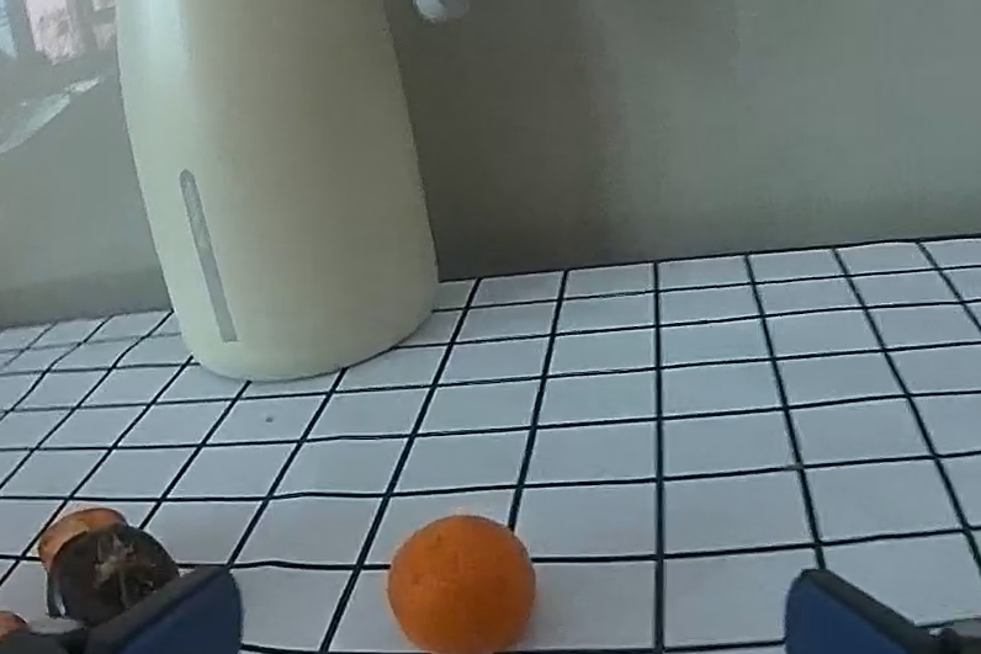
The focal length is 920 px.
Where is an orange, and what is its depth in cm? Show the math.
Pixel: (461, 578)
Opposite edges: (387, 587), (535, 587)
Span in pixels = 535 − 387 = 148 px
True span ≈ 3.8 cm
Distance = focal length × true span ÷ span in pixels = 920 × 3.8 ÷ 148 = 23.6 cm
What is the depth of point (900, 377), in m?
0.332
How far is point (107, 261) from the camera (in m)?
0.552
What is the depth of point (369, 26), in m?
0.378
